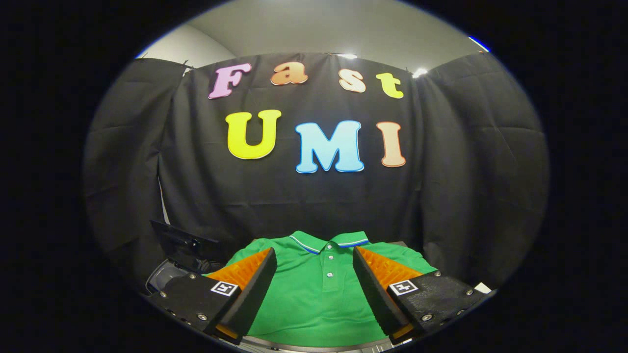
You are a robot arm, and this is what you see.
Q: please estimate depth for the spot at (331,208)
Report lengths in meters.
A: Its depth is about 0.800 meters.
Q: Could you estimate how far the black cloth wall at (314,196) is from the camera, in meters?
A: Estimated at 0.801 meters.
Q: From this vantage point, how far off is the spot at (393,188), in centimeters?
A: I'd estimate 79.7 centimeters.
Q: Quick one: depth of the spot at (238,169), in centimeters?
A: Maybe 75.9 centimeters.
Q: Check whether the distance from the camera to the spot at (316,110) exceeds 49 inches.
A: no
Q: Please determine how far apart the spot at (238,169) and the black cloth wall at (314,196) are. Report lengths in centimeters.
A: 43.1 centimeters
